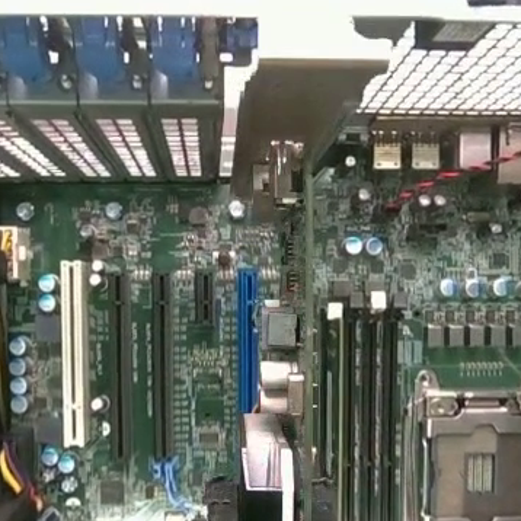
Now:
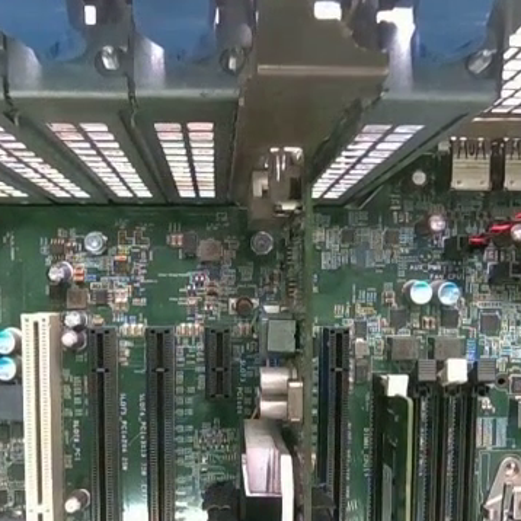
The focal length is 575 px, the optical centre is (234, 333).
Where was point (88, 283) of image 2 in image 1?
[107, 240]
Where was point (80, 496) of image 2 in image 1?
[102, 400]
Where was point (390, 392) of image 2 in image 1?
[330, 316]
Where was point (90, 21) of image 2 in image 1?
[127, 61]
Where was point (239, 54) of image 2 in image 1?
[211, 79]
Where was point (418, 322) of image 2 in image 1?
[354, 269]
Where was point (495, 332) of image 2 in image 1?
[412, 277]
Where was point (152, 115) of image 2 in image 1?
[160, 115]
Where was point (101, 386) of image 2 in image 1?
[118, 315]
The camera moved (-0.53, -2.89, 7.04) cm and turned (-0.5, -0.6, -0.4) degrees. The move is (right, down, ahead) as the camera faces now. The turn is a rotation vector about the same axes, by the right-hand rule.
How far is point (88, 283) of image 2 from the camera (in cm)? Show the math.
Match in image 1: (107, 240)
Lens distortion: small
With the camera's turn undone = (107, 240) rotated by (0.5, 0.6, 0.4) degrees = (114, 234)
Parallax in y = 234 - 283 = -49 px
Pixels from centre = 234 - 333 = -99 px
Depth = (focal length * move down - pixels from centre * move ahead) / parallax = (575 * (-2.89) - (-99) * 7.04) / (-49) = (-1661.75 - (-696.96)) / (-49) = -964.79 / (-49) = 19.7 cm
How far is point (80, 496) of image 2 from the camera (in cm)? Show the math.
Match in image 1: (102, 400)
Lens distortion: small
With the camera's turn undone = (102, 400) rotated by (0.5, 0.6, 0.4) degrees = (108, 394)
Parallax in y = 394 - 496 = -102 px
Pixels from centre = 394 - 333 = 61 px
Depth = (focal length * move down - pixels from centre * move ahead) / parallax = (575 * (-2.89) - 61 * 7.04) / (-102) = (-1661.75 - 429.44) / (-102) = -2091.19 / (-102) = 20.5 cm
